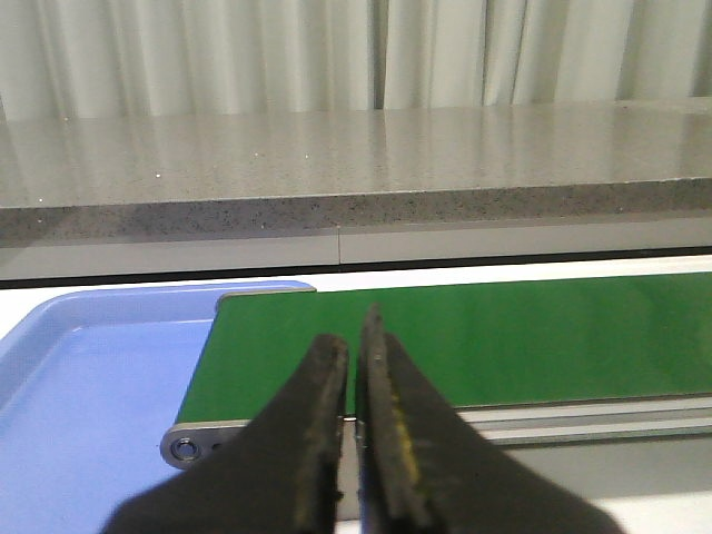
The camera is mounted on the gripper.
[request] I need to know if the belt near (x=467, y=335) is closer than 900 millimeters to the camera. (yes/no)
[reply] yes
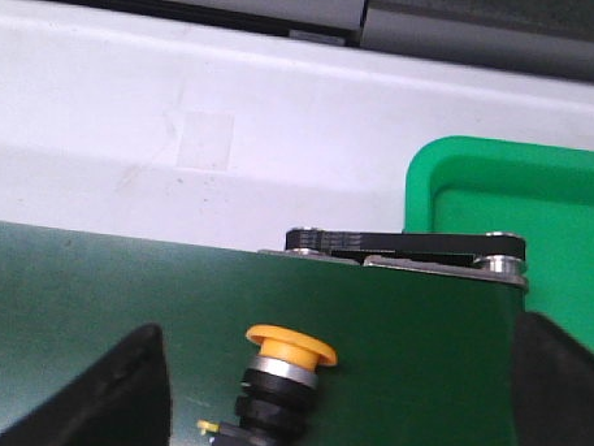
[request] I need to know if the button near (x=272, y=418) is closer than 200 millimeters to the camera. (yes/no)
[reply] no
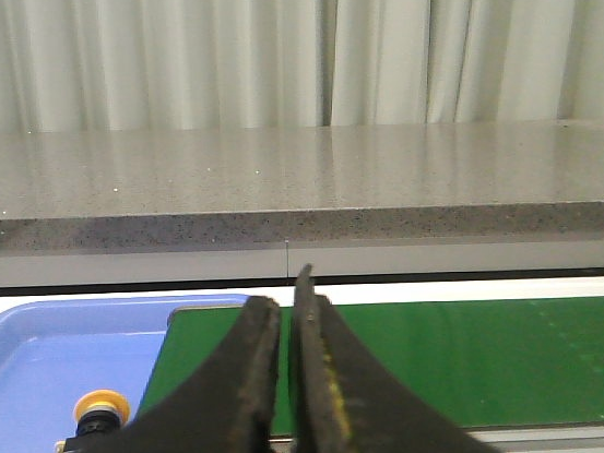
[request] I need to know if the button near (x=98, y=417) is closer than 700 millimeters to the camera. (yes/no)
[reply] yes
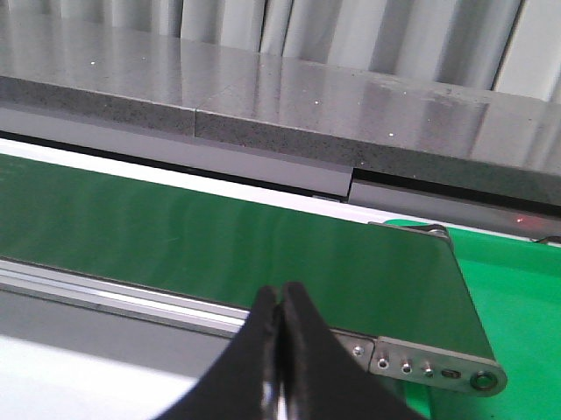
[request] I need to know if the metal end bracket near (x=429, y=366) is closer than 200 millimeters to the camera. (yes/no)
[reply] no
